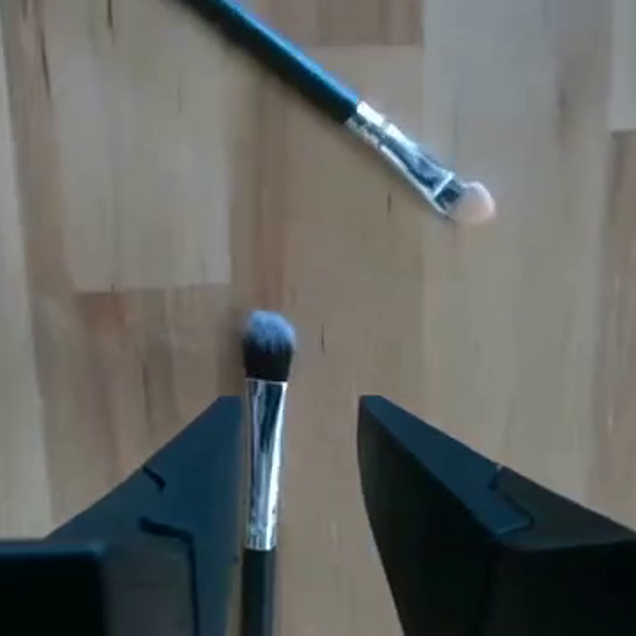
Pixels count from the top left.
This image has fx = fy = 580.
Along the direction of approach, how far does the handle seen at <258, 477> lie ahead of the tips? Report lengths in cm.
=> 1.2 cm
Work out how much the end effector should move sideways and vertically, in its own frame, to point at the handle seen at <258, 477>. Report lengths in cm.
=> left 1.0 cm and down 2.2 cm
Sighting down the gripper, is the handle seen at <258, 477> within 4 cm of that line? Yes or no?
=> yes
